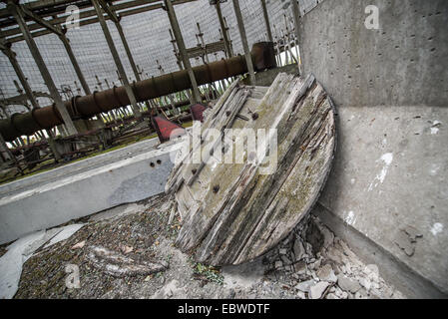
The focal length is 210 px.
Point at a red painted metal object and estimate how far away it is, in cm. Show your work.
Pixel: (167, 129)
Edges: (151, 120), (182, 135)
Size in the image = √((182 - 151)² + (135 - 120)²) = 34 px
Actual size ≈ 40.0 cm
Depth = focal length · actual size / size in the image = 210 · 40.0 / 34 = 247.1 cm
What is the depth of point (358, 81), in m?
1.00
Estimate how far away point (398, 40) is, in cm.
83.2
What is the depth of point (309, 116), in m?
0.99
